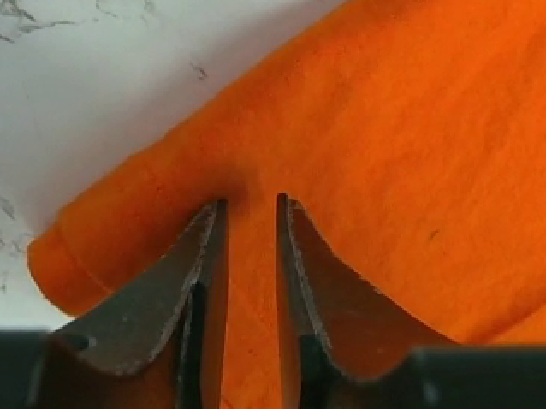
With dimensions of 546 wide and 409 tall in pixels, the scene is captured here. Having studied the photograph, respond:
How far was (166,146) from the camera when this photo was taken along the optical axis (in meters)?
0.151

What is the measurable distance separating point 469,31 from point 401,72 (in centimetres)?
2.0

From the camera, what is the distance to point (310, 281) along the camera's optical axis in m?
0.101

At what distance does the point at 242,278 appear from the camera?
6.91 inches

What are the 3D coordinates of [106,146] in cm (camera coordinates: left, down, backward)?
(3.7, -1.3, -15.0)

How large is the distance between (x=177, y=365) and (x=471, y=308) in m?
0.157

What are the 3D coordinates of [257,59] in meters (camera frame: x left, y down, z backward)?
(0.004, -0.033, -0.151)

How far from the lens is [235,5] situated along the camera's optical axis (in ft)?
0.470

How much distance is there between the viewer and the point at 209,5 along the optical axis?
0.464ft

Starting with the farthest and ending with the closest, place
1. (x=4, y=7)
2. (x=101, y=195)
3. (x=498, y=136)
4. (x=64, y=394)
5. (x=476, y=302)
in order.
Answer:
1. (x=476, y=302)
2. (x=498, y=136)
3. (x=101, y=195)
4. (x=4, y=7)
5. (x=64, y=394)

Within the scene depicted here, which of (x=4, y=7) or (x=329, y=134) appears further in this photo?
(x=329, y=134)

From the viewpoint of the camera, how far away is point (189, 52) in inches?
5.71

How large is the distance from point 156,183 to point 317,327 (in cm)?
7.7

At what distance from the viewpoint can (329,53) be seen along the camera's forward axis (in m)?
0.151

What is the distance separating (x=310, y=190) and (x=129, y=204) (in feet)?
0.149

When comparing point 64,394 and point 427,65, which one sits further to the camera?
point 427,65

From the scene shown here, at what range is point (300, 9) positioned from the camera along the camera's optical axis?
14.8 cm

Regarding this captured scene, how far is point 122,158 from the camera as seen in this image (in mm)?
153

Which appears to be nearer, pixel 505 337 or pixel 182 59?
pixel 182 59

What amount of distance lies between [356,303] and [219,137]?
7.1cm

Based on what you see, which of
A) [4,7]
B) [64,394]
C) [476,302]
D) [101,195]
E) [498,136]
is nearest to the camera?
[64,394]

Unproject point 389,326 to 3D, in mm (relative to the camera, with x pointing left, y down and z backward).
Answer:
(-14, 15, -85)
